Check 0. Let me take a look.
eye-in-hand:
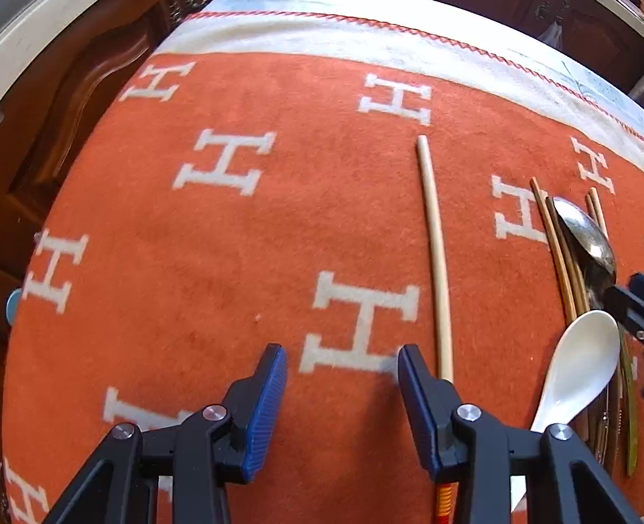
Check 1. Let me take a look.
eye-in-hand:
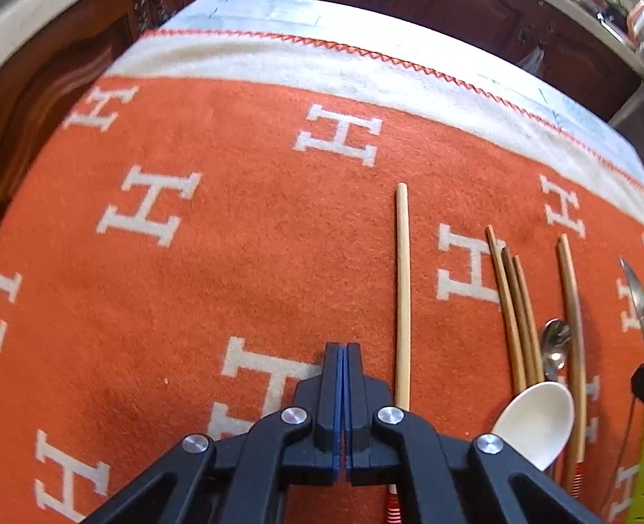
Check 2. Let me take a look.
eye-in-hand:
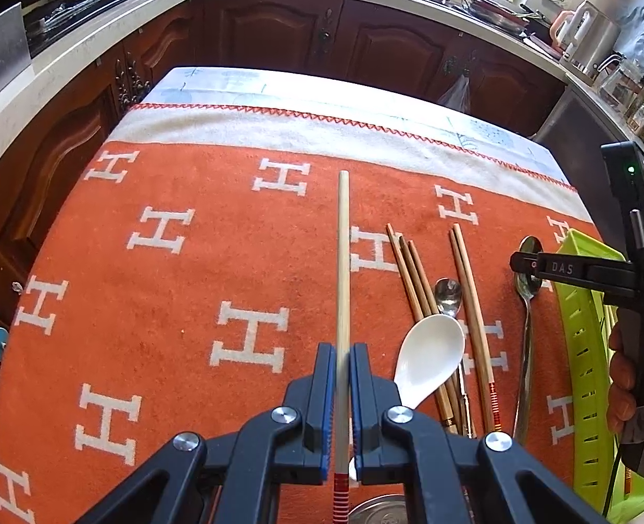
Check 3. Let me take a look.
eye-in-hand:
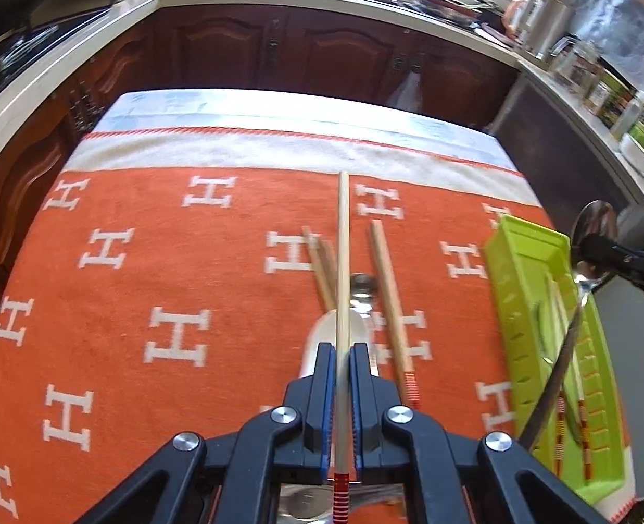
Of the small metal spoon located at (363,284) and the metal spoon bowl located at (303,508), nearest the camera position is the metal spoon bowl.
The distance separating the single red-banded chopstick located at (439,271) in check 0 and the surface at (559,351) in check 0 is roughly 7.7 cm.
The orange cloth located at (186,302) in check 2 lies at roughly 20.3 cm from the camera.
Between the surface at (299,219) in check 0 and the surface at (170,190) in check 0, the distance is 7.3 cm.
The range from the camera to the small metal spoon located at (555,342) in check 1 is 13.6 cm.
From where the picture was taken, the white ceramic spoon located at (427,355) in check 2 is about 19.8 cm away.
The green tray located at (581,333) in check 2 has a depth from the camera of 21.7 cm.
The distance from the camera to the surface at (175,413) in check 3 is 18.4 cm.
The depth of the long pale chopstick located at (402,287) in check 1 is 14.4 cm.
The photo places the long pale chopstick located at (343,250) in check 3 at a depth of 15.2 cm.
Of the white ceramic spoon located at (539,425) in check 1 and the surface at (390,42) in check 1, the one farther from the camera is the surface at (390,42) in check 1.
